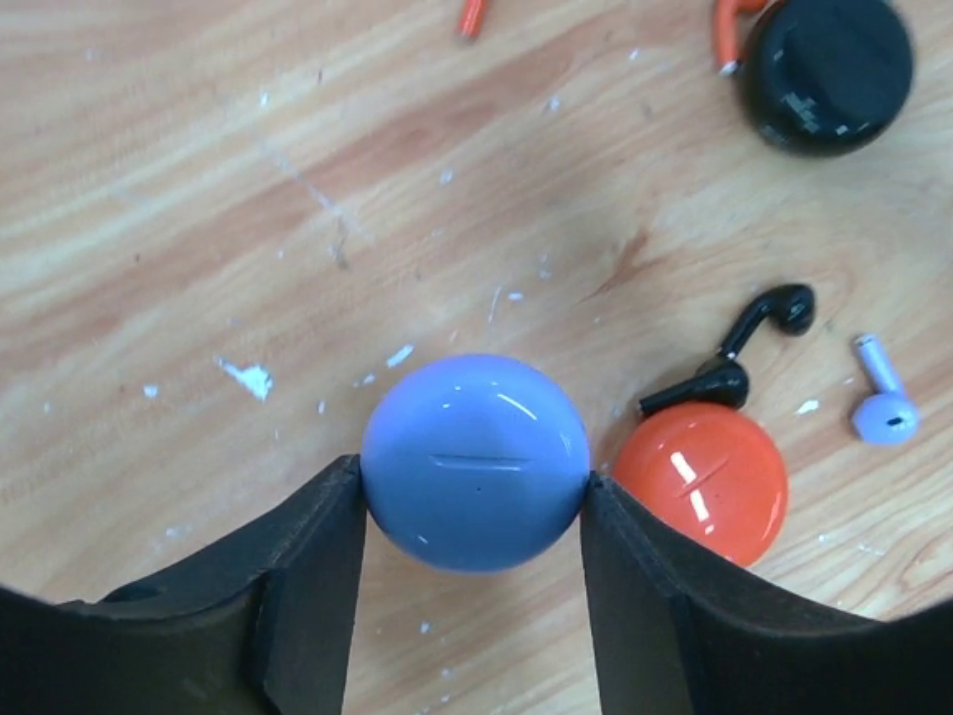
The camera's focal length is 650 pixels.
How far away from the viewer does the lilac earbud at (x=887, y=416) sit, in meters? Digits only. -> 0.188
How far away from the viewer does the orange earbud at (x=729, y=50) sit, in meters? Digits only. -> 0.192
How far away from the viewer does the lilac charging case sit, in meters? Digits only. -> 0.128
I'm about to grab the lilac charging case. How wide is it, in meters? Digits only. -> 0.047
